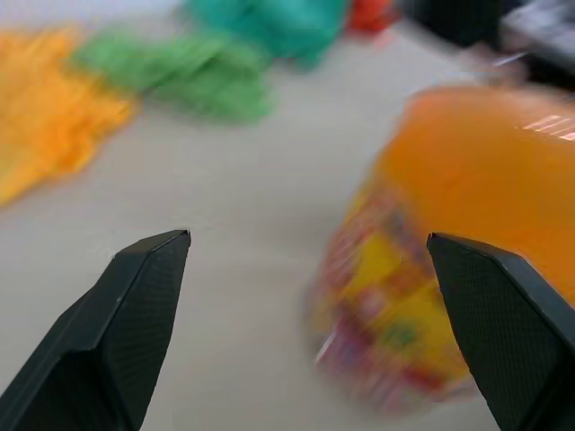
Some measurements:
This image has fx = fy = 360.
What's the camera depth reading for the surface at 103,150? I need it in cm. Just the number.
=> 33.7
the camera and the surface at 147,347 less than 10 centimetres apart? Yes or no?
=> Yes
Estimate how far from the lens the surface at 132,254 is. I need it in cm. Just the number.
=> 7.4
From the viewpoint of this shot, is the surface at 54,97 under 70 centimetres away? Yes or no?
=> Yes
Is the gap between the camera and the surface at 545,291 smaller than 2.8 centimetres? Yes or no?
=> No
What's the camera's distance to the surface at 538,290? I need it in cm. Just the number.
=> 6.6
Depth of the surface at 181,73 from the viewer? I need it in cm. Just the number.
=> 37.1
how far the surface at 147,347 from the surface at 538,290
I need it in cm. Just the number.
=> 7.6
